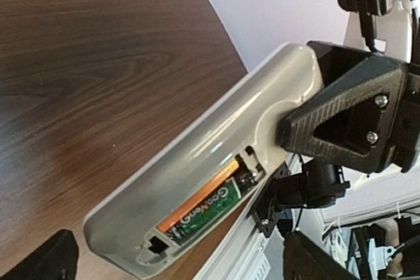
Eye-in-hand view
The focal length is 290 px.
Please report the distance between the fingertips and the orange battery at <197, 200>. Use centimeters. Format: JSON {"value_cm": 2.2}
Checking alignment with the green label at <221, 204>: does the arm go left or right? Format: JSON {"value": "right"}
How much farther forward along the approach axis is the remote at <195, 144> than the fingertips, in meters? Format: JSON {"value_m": 0.027}
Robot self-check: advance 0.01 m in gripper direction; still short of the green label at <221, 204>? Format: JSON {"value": true}
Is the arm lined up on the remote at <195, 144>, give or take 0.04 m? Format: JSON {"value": true}
